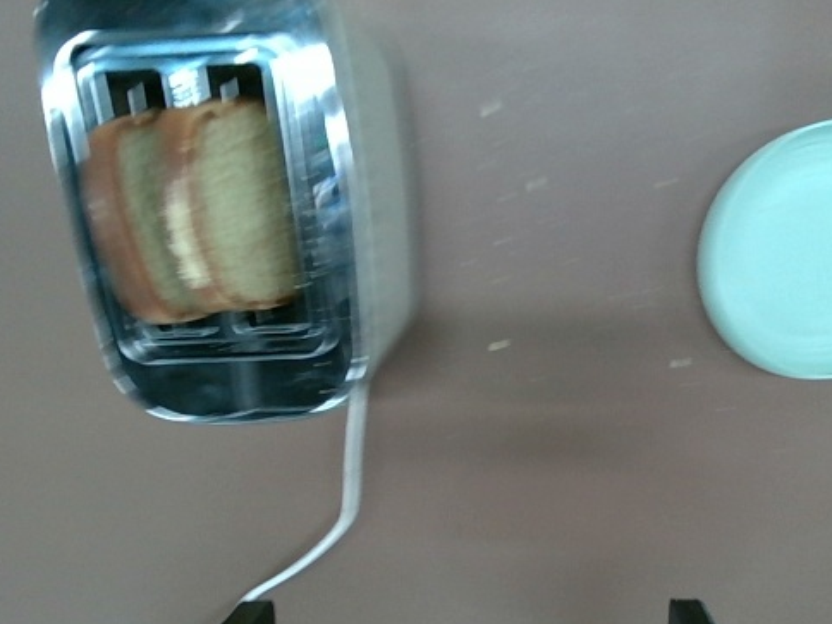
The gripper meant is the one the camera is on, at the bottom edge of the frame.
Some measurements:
Is the gripper to the left of the slice @ [122, 181] in the image?
no
How far must I push the gripper forward so the fingertips line up with the slice @ [122, 181]?
0.157 m in the pointing direction.
Tell me the up/down offset of the slice @ [122, 181] relative to the end effector's line of sight in the wrist image.
0.133 m up relative to the gripper axis.
